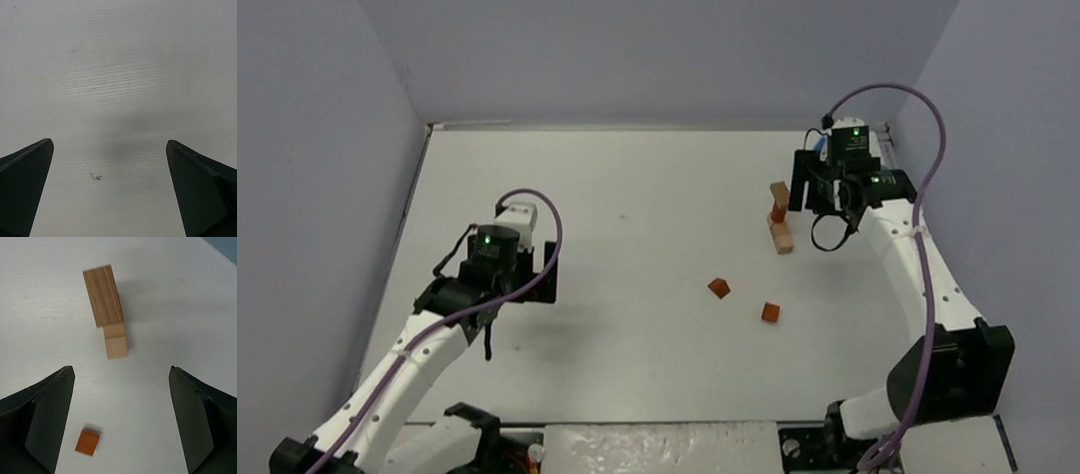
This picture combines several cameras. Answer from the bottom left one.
Q: how wide is the brown wood-grain block at x=103, y=296, more than 5 centimetres?
A: no
Q: How long would the brown wood-grain block at x=103, y=296 be if I held it up to a ruler, in cm?
A: I'd put the brown wood-grain block at x=103, y=296 at 6.0 centimetres.
Q: Distance of the tan cube at x=117, y=341 from the lens, in cm?
A: Depth: 30.4 centimetres.
Q: From the tan cube at x=117, y=341, how far is the brown wood-grain block at x=103, y=296, in cm?
A: It's about 9.4 centimetres.
